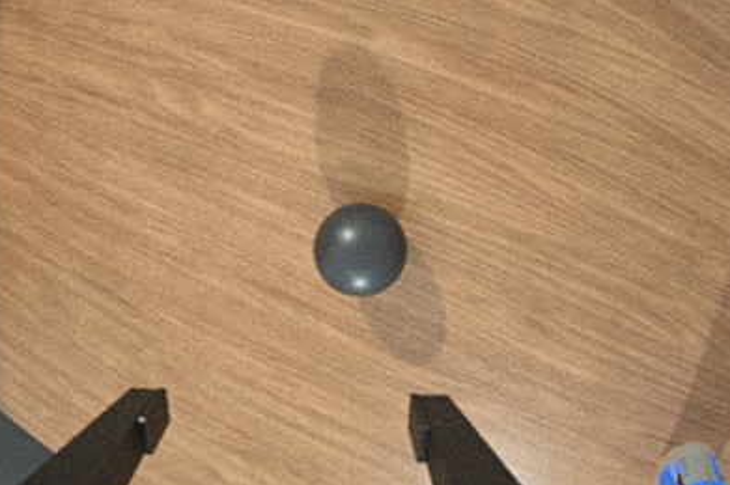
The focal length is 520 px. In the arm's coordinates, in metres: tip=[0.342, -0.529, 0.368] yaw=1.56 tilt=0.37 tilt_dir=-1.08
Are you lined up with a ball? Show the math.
Ball: pixel (361, 249)
Going straight down, the gripper lands at: (438, 171)
Gap right in the picture ≈ -0.039 m
Gap up in the picture ≈ -0.040 m
Picture right, in the arm's axes = (cos(yaw), sin(yaw)) = (cos(1.56), sin(1.56)) = (0.011, 1.000)
Picture up, in the arm's axes = (-sin(yaw), cos(yaw)) = (-1.000, 0.011)
Move = gap right · picture right + gap up · picture up = -0.039 · (0.011, 1.000) + (-0.040) · (-1.000, 0.011) = (0.040, -0.039) m
Target = tip + move = (0.342, -0.529) + (0.040, -0.039) = (0.382, -0.568) m
Distance to move = √(0.040² + (-0.039)²) = 0.056 m
Lined up (within 0.02 m)? 0.056 ≥ 0.02, so no
